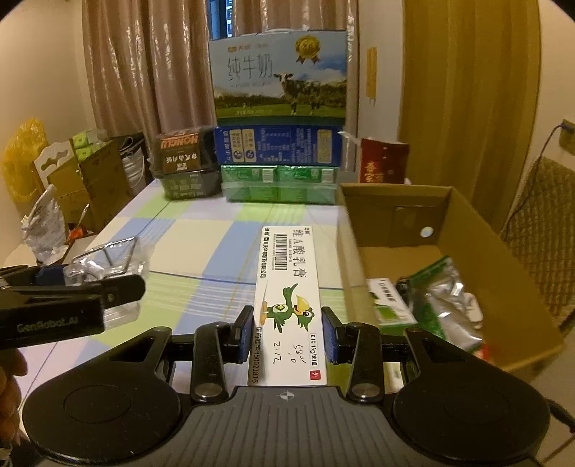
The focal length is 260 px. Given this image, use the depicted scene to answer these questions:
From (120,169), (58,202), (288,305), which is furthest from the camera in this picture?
(120,169)

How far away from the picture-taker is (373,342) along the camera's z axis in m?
0.08

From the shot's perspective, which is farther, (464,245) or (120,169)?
(120,169)

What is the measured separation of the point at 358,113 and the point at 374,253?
3.854 feet

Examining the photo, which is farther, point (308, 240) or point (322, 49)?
point (322, 49)

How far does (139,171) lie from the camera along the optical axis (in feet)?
4.83

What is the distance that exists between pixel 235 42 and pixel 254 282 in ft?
1.50

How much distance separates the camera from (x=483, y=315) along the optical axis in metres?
0.31

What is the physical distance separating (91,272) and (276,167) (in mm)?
460

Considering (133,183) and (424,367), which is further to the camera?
(133,183)

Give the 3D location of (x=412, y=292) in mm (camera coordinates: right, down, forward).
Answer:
(175, 63, 344)

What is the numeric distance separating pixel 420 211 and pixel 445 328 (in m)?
0.23

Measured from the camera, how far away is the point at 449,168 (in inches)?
27.25

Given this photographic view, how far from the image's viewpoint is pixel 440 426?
4.0cm

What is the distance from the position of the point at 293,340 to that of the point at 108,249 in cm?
17.7

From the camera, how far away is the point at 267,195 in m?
0.61

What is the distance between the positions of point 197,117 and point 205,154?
1108 millimetres

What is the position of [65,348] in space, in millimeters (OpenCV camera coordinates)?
(-371, 169, 312)

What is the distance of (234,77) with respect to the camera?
0.46 metres

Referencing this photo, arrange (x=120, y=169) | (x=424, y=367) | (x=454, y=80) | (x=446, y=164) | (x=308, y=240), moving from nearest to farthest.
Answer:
(x=424, y=367)
(x=308, y=240)
(x=454, y=80)
(x=446, y=164)
(x=120, y=169)

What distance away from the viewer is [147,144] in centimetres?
150.7

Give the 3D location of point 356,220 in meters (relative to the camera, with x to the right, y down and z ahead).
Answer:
(0.120, -0.048, 0.451)

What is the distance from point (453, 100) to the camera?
0.56 m
